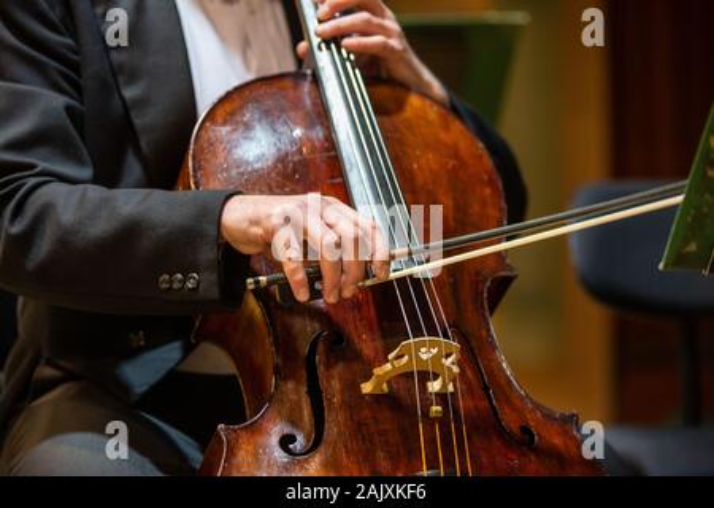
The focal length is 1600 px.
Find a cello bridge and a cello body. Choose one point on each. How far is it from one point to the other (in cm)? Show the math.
Cello bridge: at (418, 361), depth ≈ 152.6 cm
Cello body: at (367, 326), depth ≈ 158.1 cm
Difference across the image ≈ 5.7 cm
Depth difference = 158.1 - 152.6 = 5.5 cm
Distance = √(difference across the image² + depth difference²) = √(5.7² + 5.5²) = 7.9 cm
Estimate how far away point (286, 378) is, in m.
1.548
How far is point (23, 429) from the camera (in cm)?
174.8
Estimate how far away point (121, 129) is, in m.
1.757
